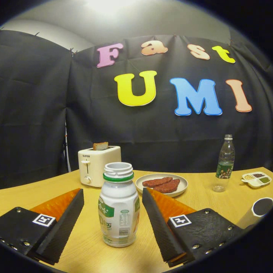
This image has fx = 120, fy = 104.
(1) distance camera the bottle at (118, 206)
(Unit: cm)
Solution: 11.1cm
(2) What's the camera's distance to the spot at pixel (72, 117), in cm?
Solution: 85.4cm
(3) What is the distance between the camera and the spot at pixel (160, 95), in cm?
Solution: 78.7cm
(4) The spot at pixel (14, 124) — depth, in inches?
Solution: 18.1in
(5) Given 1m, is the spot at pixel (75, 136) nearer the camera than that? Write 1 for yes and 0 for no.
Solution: 1
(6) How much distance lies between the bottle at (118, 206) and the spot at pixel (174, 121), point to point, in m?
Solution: 0.724m
